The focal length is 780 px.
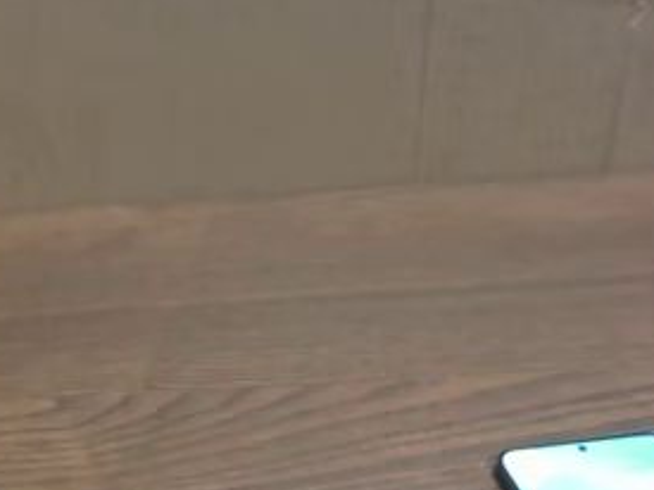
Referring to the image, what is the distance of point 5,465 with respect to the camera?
33.8 cm

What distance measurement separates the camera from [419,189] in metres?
0.637

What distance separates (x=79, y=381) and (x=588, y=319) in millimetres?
283

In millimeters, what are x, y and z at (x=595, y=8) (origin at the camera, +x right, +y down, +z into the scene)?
(183, -166, 614)

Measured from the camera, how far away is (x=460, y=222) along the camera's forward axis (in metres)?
0.582

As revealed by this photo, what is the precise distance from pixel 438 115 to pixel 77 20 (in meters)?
0.280

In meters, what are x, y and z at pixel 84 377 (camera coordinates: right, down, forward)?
(-0.132, 0.072, 0.403)

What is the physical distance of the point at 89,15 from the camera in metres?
0.550

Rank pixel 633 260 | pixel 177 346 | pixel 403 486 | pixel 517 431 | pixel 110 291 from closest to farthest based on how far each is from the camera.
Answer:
pixel 403 486, pixel 517 431, pixel 177 346, pixel 110 291, pixel 633 260

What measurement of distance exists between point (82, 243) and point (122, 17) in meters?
0.166

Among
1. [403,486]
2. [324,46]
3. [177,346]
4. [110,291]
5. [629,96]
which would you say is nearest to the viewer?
[403,486]

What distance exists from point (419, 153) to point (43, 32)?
30.0 cm

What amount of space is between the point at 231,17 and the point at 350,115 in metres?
0.116

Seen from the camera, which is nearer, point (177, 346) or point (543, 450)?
point (543, 450)

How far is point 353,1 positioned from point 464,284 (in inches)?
8.79

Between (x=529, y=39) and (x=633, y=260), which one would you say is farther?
(x=529, y=39)

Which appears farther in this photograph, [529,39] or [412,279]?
[529,39]

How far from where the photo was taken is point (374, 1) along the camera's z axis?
22.99 inches

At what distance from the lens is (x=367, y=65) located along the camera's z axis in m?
0.601

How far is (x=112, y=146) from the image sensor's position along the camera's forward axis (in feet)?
1.943

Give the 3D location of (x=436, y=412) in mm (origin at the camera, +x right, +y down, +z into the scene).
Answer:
(51, 81, 388)

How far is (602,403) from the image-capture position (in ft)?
1.308

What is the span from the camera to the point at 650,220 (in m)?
0.586
